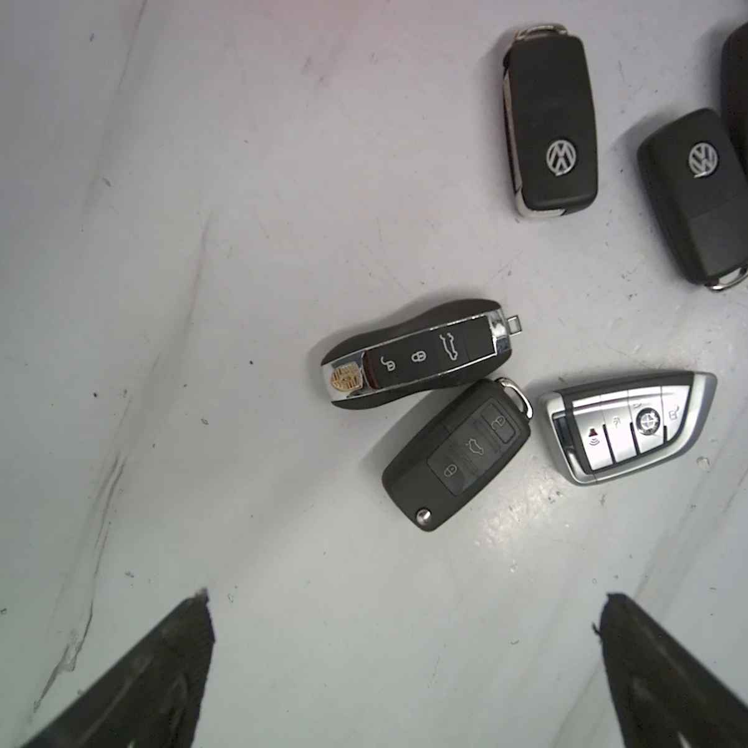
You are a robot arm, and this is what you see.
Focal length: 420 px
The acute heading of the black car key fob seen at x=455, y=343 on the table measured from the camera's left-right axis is 14°.
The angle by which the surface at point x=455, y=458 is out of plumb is 84°.
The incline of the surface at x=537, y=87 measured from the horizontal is 5°.
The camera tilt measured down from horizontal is 85°.
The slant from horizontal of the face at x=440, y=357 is 6°.
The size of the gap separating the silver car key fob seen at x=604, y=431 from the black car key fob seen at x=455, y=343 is 1.0 in.
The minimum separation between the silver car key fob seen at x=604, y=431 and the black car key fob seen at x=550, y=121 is 2.6 in.
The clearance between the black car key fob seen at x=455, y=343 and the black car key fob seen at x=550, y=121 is 1.4 in.
